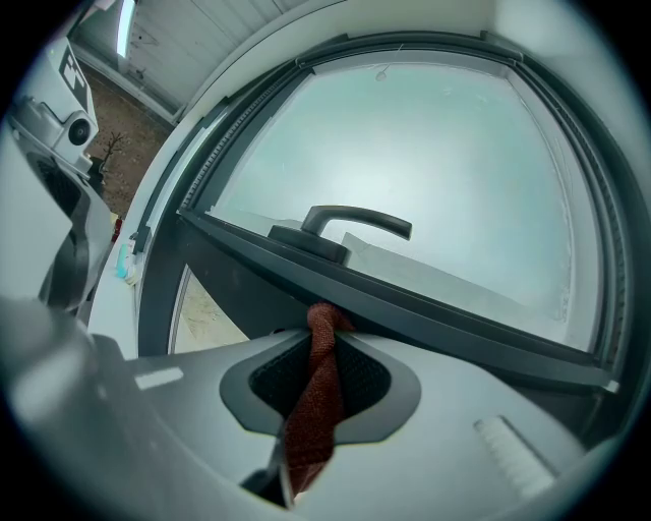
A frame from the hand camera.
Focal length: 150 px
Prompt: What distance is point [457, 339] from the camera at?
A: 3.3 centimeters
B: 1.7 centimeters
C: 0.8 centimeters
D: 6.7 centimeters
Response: D

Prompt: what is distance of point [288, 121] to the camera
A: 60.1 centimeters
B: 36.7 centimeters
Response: B

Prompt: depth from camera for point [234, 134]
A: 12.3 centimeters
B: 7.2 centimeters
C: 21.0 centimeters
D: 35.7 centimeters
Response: D

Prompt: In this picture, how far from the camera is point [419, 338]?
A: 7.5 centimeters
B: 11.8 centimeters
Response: A

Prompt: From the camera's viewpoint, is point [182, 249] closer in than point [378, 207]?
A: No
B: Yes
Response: A

